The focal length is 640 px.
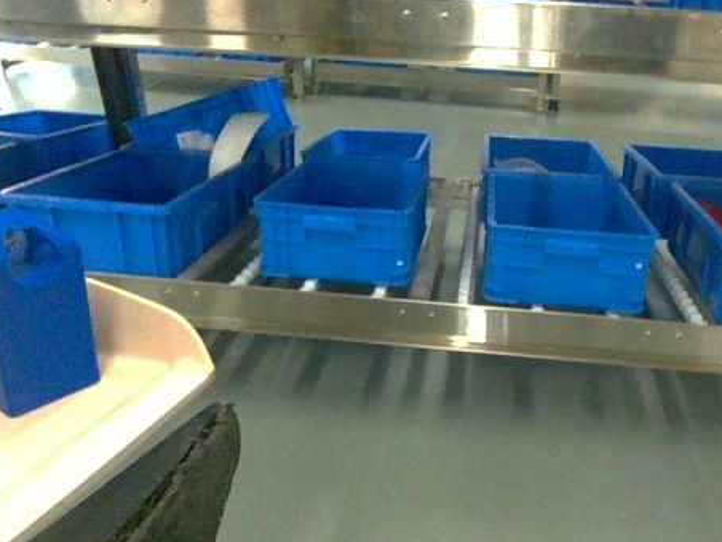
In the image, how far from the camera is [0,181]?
1.485 metres

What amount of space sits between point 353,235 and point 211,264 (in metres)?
0.324

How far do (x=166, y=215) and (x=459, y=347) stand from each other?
0.620m

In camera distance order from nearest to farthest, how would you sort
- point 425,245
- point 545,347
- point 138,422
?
point 138,422, point 545,347, point 425,245

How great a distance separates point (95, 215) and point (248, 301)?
337 mm

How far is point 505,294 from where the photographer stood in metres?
1.276

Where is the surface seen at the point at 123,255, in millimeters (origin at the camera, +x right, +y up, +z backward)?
(-468, 31, -1327)

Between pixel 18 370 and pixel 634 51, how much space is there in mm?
907

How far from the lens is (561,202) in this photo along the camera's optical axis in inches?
61.80

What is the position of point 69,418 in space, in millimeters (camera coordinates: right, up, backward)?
(-137, -70, -319)

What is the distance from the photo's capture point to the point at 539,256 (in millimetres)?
1224

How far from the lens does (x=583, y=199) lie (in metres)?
1.551

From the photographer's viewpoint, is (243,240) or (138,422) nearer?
(138,422)

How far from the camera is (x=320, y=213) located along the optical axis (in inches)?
51.20

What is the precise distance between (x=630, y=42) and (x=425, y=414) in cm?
90.1

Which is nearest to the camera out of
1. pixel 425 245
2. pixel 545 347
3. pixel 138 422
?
pixel 138 422

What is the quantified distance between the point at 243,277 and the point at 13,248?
108.1 centimetres

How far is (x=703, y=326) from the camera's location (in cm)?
114.4

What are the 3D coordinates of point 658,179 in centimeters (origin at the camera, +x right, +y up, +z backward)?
(75.8, 23.2, -155.5)

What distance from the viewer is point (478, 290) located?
1.410 meters

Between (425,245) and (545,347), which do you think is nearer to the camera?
(545,347)

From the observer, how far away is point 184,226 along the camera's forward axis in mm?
1344

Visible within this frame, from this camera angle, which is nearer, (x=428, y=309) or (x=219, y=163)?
(x=428, y=309)
